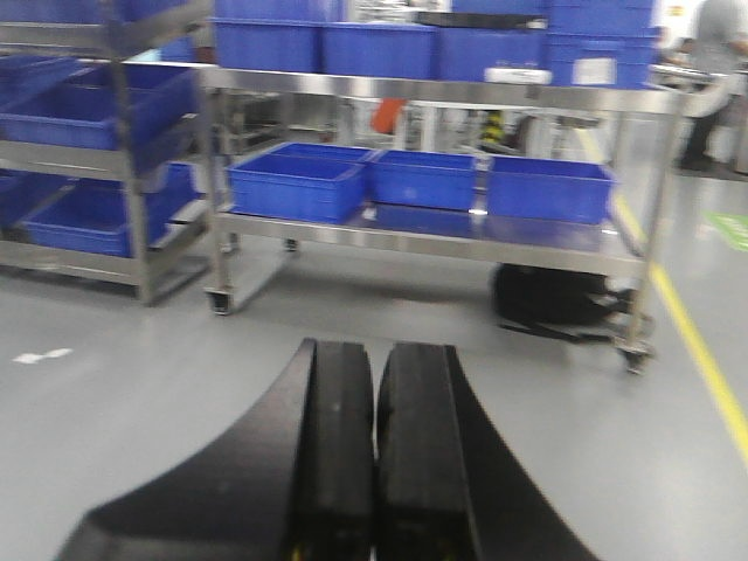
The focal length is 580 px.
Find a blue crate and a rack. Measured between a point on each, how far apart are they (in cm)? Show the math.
Blue crate: pixel (552, 189), depth ≈ 208.7 cm
Rack: pixel (115, 40), depth ≈ 180.8 cm
Offset in the image plane ≈ 150.6 cm
Depth offset = 208.7 - 180.8 = 27.9 cm
Distance = sqrt(offset in the image plane^2 + depth offset^2) = sqrt(150.6^2 + 27.9^2) = 153.2 cm
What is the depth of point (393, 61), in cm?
177.5
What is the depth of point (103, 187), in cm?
246.2
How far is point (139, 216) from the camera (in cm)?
203.1
